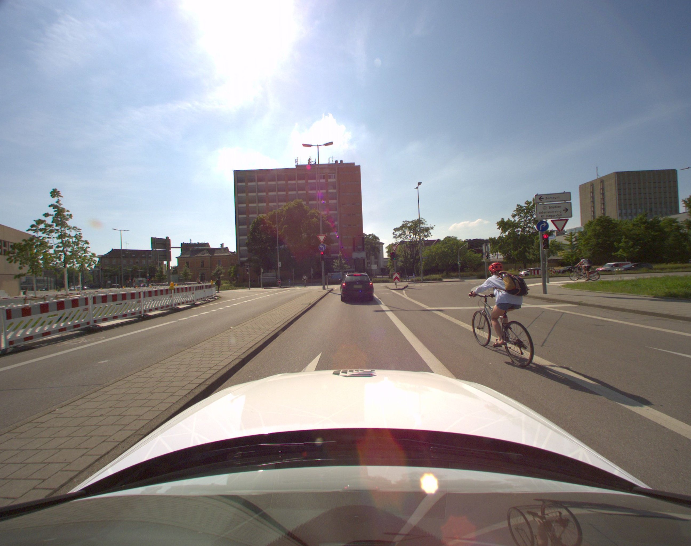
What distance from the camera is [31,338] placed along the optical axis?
6.60 meters

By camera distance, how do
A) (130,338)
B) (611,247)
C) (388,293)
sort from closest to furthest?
1. (130,338)
2. (388,293)
3. (611,247)

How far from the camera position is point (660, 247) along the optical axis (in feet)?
184

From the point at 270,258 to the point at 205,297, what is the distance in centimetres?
4139

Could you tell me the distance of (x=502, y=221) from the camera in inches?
2094

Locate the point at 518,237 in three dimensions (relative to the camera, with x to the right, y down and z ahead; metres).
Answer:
(33.37, -6.63, 51.29)

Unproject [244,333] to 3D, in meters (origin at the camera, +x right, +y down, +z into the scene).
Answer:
(-2.46, 1.42, 6.02)

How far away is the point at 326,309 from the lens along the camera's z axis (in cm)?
1059

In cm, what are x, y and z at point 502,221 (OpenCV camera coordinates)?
(3120, -1023, 5312)

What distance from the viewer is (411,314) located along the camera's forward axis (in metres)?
9.00

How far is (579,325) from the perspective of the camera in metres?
6.73

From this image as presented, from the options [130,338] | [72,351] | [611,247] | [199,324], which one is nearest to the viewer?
[72,351]

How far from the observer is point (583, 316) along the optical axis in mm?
7890

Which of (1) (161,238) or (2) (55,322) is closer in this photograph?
(2) (55,322)

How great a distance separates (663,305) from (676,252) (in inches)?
2773

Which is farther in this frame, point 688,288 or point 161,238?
point 161,238

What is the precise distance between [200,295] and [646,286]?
77.3 feet

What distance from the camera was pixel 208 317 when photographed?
392 inches

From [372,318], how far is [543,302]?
8240mm

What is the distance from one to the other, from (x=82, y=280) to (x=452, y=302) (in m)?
84.1

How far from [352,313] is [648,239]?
8185cm

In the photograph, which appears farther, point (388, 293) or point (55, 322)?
point (388, 293)

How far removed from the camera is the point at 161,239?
1061 inches
